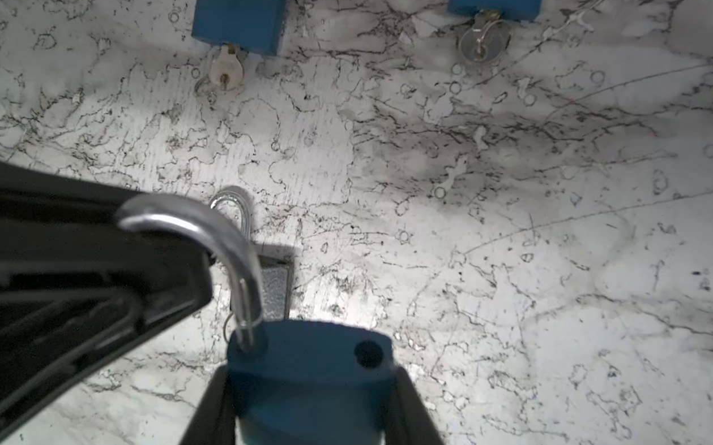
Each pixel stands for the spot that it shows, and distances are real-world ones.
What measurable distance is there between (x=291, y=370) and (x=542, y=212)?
145 mm

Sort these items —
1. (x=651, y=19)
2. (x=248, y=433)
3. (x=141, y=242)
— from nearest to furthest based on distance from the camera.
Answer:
(x=141, y=242)
(x=248, y=433)
(x=651, y=19)

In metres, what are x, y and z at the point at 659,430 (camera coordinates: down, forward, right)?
(0.085, 0.197, 0.134)

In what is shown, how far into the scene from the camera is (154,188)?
20.3 centimetres

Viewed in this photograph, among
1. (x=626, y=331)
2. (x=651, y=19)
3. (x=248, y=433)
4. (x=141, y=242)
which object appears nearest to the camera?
(x=141, y=242)

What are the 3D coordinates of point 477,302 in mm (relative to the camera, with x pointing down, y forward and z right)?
(35, 195, 57)

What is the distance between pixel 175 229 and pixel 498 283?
0.529 ft

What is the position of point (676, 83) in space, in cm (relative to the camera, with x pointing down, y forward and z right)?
(-5.7, 17.1, 13.6)

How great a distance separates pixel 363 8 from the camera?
0.176 metres

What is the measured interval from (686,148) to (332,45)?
16.2 cm

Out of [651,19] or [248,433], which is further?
[651,19]

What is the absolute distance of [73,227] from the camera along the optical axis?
0.203 feet

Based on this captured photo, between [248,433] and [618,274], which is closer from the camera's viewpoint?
[248,433]

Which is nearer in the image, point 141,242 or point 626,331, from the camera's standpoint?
point 141,242

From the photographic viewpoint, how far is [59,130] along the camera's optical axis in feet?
0.666

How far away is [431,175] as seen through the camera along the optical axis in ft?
0.614

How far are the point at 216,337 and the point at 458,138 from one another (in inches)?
6.39

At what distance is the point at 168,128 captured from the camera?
0.196 meters

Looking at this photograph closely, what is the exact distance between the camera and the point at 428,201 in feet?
0.621

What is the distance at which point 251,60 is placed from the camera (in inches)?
7.31

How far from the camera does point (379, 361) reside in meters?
0.093

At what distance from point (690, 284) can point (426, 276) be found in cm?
11.1

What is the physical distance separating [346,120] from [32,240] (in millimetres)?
147
